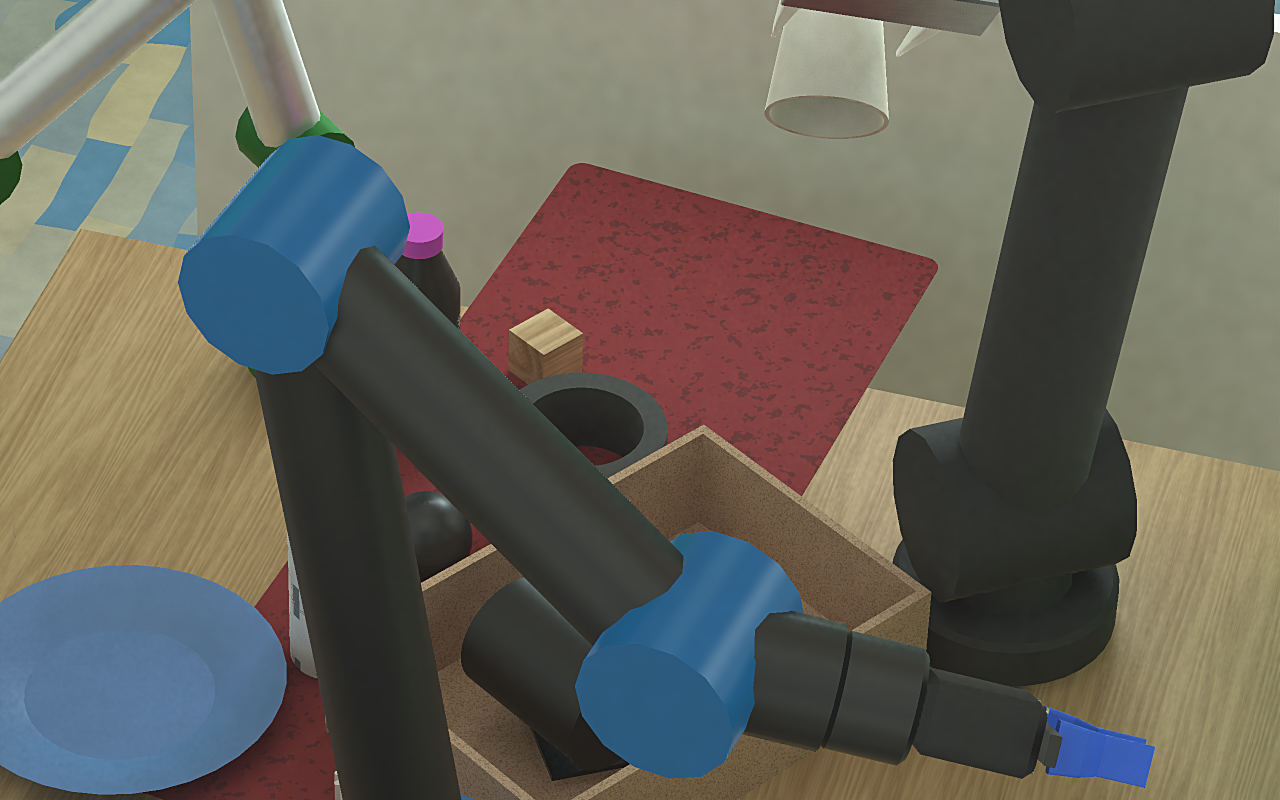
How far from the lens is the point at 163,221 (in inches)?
177.00

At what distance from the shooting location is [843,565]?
2967mm

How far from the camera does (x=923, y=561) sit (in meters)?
2.96

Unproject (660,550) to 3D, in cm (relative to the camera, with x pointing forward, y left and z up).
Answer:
(238.0, -1.0, -7.3)

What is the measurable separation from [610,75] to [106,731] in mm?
705

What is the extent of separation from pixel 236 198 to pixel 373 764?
341 millimetres

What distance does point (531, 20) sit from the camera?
3.38 metres

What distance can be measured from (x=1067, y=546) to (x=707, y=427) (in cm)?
24.7

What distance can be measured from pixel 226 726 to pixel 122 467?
258 mm

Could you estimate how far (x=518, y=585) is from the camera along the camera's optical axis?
2.88 meters

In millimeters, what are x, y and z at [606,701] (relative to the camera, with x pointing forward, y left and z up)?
(2369, 16, -145)

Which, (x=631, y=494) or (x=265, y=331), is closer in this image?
(x=265, y=331)

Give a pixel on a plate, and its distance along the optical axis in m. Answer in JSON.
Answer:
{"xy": [132, 679], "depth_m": 2.944}

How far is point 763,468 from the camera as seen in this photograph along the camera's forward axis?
3001mm

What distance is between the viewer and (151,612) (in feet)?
9.79

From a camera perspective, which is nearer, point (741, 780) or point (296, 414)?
point (296, 414)

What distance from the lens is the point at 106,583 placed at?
2.99m
